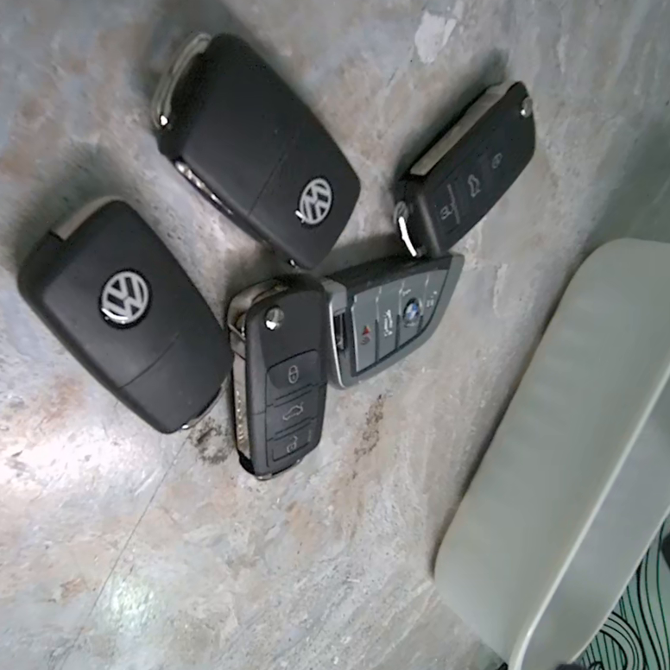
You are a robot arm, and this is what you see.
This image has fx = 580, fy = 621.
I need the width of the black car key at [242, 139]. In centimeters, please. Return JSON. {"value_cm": 3.4}
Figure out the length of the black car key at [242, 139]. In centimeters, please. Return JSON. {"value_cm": 6.4}
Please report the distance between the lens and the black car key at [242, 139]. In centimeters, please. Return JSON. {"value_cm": 14.4}
